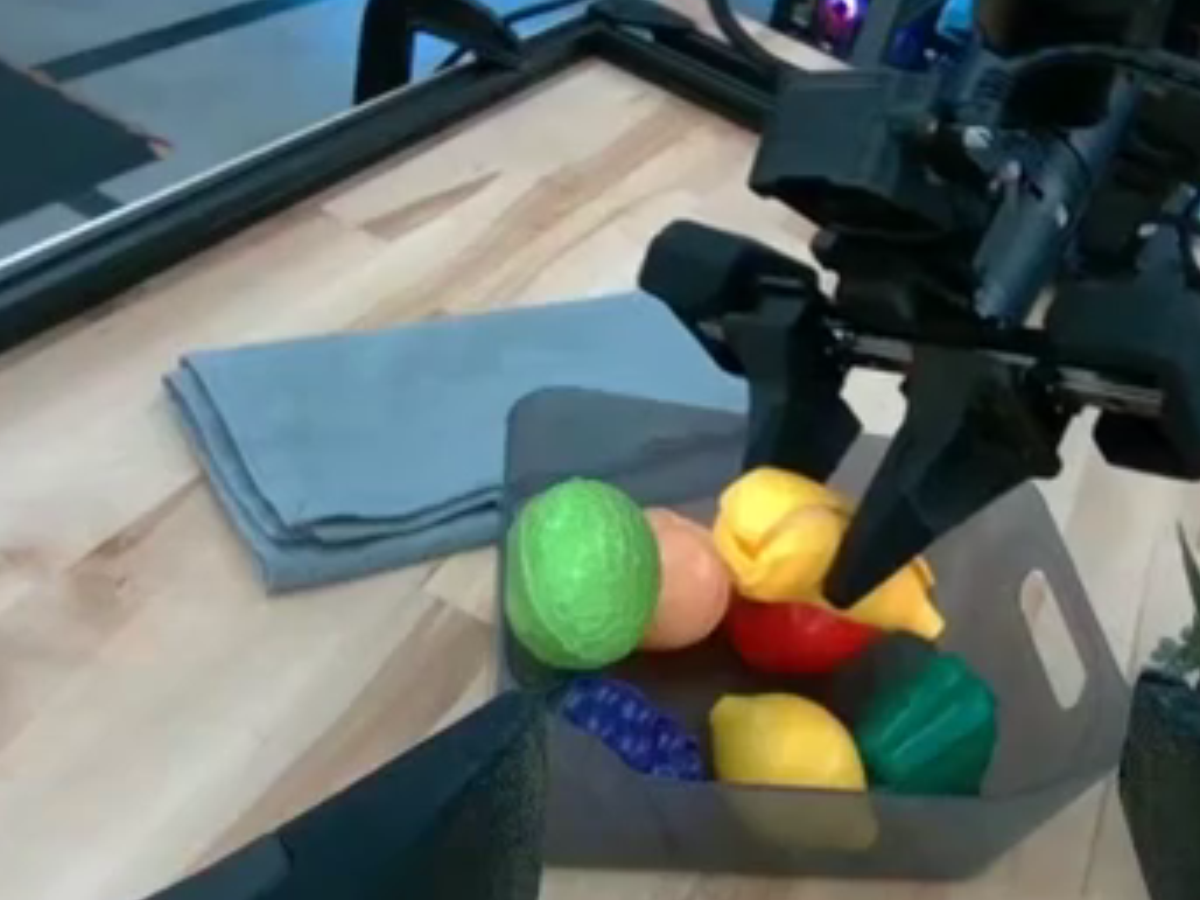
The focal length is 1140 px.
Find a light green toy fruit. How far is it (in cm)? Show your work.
Location: (586, 544)
Edge pixels: (582, 481), (582, 667)
Size in the image = 667 - 481 = 186 px
Real size ≈ 5.7 cm
Distance = focal length × real size / size in the image = 1140 × 5.7 / 186 = 34.9 cm
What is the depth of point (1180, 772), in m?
0.093
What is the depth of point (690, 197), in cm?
67.3
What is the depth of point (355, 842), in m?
0.073
